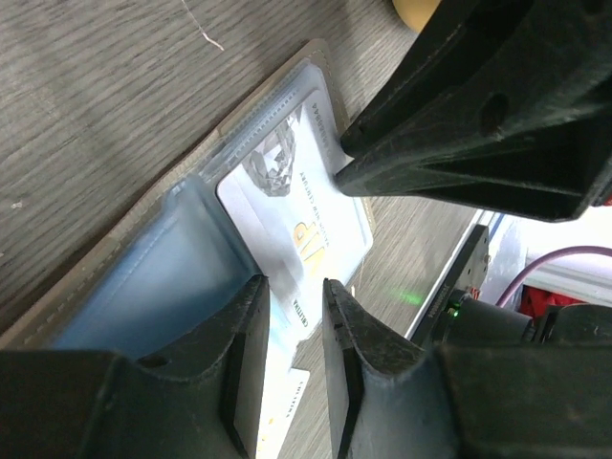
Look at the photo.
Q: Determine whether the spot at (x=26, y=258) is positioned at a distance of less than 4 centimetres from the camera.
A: nope
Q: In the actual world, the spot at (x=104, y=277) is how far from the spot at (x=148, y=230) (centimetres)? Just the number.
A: 1.7
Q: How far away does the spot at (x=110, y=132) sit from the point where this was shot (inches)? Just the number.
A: 3.9
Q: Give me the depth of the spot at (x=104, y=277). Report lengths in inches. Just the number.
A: 4.2
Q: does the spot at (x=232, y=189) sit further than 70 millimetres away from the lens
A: yep
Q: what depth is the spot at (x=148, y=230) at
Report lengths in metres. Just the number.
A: 0.113
